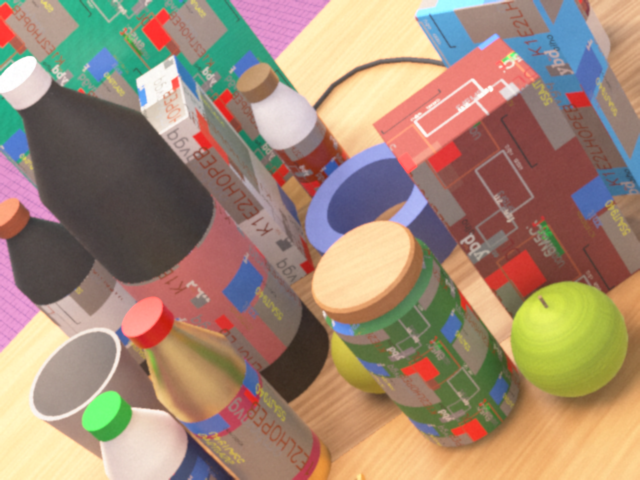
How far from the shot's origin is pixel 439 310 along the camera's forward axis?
832mm

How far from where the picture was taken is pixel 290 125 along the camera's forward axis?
1.068 m

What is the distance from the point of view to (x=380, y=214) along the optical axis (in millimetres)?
1104

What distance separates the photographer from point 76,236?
0.919 meters

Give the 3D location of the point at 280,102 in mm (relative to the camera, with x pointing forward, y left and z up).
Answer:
(1063, 30, 105)

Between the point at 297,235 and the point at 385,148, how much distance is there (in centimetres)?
10.3

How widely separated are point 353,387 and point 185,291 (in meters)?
0.144

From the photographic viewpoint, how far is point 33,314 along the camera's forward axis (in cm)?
277.8

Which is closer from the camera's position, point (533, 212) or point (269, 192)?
point (533, 212)

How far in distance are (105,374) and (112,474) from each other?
5.84 inches

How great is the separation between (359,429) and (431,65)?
14.88 inches

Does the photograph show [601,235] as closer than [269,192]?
Yes

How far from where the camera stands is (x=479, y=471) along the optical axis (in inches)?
34.69

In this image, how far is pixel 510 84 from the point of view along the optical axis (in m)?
0.826

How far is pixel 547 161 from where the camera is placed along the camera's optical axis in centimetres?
85.0

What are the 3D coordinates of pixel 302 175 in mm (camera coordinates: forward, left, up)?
(1101, 14, 51)

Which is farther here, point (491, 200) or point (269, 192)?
point (269, 192)
